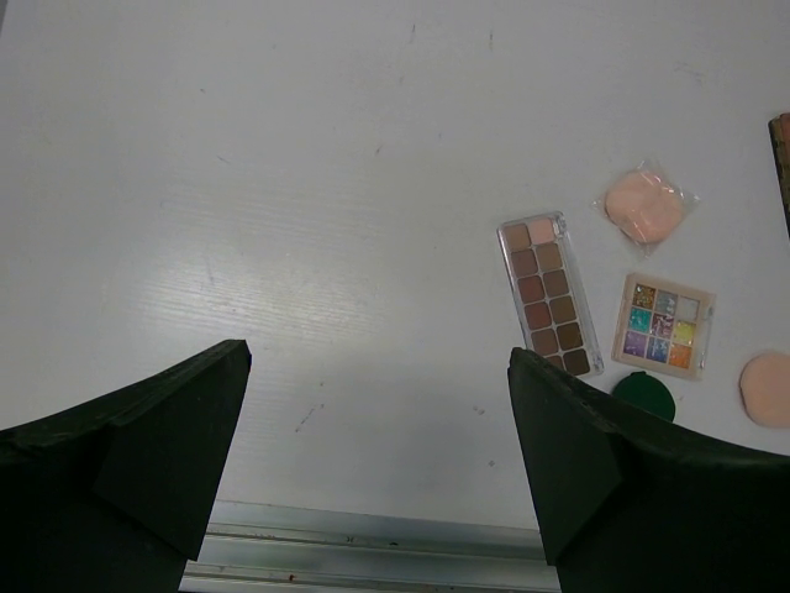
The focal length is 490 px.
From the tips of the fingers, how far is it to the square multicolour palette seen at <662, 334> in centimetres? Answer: ~31.8 centimetres.
